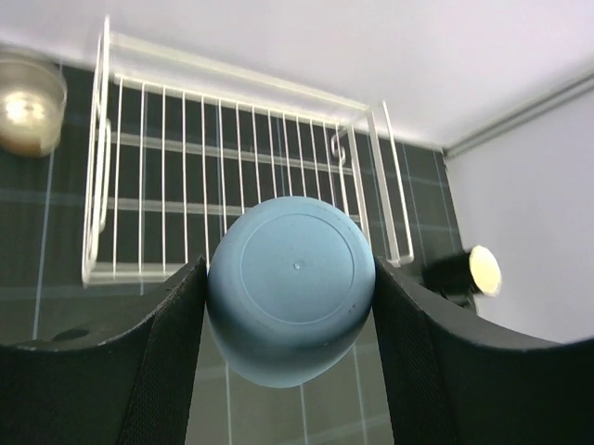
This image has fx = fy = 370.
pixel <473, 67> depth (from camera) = 61.2 cm
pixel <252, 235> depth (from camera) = 12.2 cm
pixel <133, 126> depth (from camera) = 49.5 cm
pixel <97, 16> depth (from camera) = 42.8 cm
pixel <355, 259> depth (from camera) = 12.2 cm
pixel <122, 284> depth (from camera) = 43.5 cm
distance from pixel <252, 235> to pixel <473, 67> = 64.2 cm
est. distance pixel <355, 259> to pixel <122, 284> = 39.3 cm
